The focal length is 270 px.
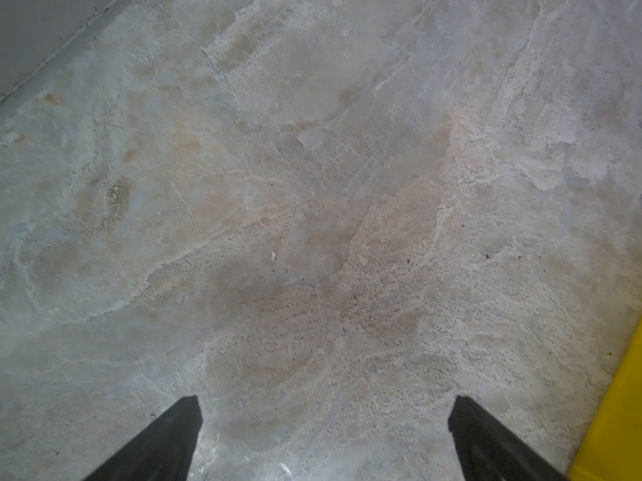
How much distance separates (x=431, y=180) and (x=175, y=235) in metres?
0.17

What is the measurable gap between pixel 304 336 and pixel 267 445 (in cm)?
5.6

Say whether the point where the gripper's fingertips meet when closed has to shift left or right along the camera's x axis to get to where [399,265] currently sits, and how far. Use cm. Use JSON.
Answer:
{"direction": "right", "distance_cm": 4.9}

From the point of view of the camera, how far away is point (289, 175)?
0.18m

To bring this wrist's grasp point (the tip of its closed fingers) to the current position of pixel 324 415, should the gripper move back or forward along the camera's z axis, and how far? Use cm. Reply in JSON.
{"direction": "forward", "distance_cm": 5.8}

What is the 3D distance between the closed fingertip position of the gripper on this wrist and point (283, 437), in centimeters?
7.5

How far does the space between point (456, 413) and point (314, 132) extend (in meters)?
0.17

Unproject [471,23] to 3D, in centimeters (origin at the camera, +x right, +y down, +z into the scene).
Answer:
(12.4, -16.6, 22.3)

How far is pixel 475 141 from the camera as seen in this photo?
20.1 cm

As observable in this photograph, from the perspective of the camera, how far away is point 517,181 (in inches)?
7.81

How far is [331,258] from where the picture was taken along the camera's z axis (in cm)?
16.9

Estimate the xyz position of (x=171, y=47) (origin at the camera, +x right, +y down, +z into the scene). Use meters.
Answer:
(-0.098, -0.118, 0.185)

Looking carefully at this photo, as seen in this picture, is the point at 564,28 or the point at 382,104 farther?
the point at 564,28

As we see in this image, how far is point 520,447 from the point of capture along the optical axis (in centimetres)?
7.0

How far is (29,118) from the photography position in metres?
0.16

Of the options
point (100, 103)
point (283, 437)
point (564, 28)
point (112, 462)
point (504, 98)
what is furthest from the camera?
point (564, 28)

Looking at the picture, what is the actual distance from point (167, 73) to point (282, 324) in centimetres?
16.7

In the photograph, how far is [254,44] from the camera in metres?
0.19

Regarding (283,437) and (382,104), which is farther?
(382,104)

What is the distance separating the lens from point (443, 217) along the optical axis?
0.606ft

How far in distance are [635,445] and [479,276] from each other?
0.12 meters

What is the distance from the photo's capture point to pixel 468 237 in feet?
0.60

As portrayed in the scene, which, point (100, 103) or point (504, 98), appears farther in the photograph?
point (504, 98)

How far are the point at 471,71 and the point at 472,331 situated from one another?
186mm

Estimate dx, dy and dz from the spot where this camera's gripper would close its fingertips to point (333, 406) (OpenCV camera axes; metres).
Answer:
(0.005, 0.035, 0.060)

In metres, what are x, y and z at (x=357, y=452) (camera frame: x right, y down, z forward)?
(0.021, 0.113, 0.148)

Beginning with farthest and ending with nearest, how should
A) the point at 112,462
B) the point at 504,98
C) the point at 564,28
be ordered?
the point at 564,28
the point at 504,98
the point at 112,462
